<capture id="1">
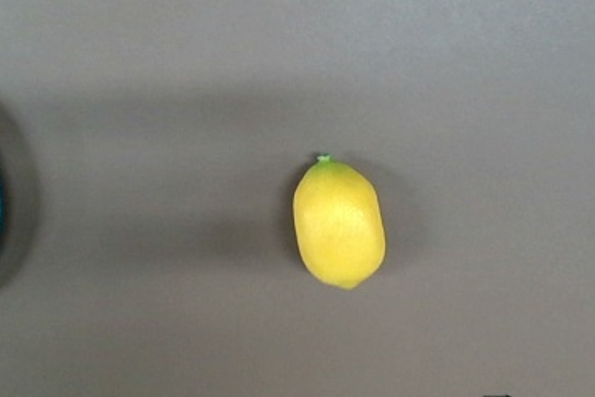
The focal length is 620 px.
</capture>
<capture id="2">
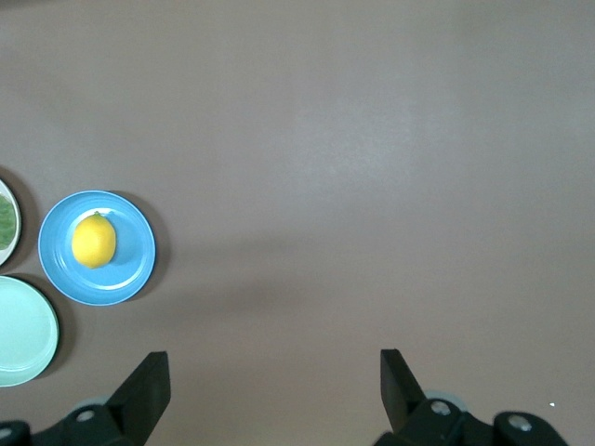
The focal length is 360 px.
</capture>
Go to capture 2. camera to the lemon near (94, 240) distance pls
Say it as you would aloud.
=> fifty-six centimetres
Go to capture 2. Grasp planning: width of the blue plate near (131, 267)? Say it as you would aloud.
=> twenty centimetres
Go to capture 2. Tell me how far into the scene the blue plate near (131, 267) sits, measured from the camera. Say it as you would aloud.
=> sixty-two centimetres
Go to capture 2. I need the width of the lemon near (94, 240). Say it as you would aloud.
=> seven centimetres
